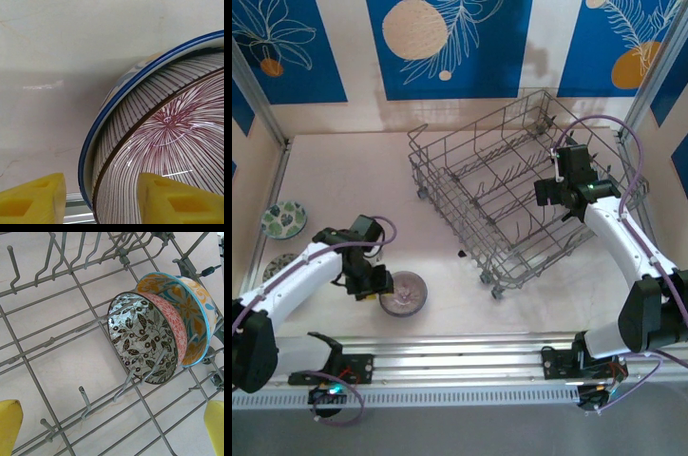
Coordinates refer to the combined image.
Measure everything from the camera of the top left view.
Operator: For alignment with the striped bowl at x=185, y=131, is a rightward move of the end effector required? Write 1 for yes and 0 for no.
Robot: 1
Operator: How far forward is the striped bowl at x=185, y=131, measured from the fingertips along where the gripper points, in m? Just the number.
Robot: 0.052
